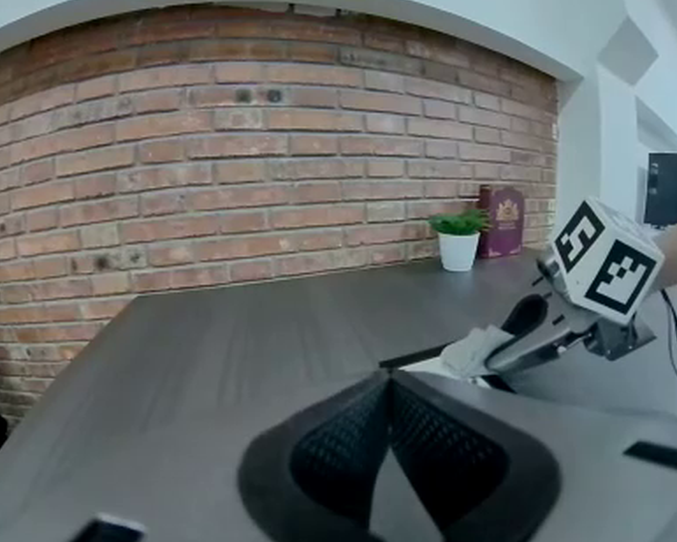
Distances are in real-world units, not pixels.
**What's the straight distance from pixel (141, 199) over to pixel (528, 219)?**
The distance is about 120.2 cm.

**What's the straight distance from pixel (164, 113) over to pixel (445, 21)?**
The distance is about 73.1 cm.

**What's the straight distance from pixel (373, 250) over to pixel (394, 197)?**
The distance is about 15.6 cm.

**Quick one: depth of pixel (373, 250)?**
It's 71.4 cm away.

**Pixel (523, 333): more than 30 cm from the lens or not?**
no

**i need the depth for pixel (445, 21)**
It's roughly 46.7 cm from the lens.

